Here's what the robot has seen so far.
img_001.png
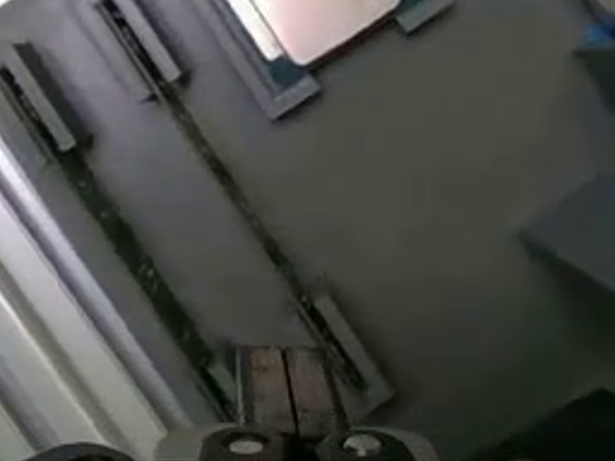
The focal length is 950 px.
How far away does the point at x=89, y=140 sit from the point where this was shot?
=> ~28.6 centimeters.
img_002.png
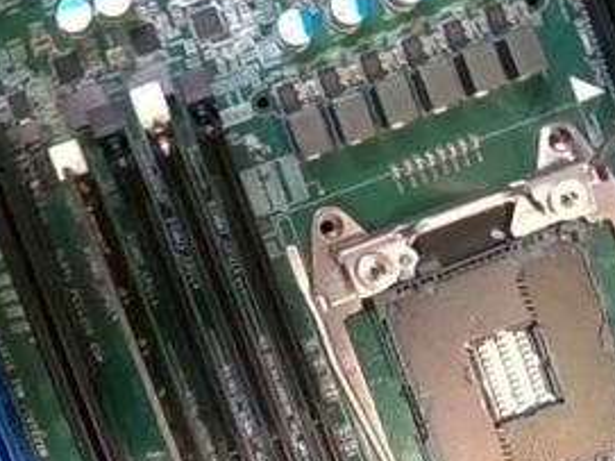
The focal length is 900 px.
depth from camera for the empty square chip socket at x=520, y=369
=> ~21.9 centimeters.
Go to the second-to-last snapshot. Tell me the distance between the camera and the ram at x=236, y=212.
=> ~29.1 centimeters.
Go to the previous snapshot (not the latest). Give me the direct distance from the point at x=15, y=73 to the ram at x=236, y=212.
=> ~7.9 centimeters.
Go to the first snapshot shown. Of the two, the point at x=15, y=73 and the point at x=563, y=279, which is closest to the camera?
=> The point at x=15, y=73.
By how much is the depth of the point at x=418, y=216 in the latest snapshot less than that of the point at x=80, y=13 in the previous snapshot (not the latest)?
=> 6.5 centimeters.
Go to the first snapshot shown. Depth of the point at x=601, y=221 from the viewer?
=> ~25.6 centimeters.
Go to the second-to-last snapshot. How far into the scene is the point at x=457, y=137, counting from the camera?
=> ~29.1 centimeters.
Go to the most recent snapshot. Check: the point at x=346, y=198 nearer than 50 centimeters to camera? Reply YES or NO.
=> YES.
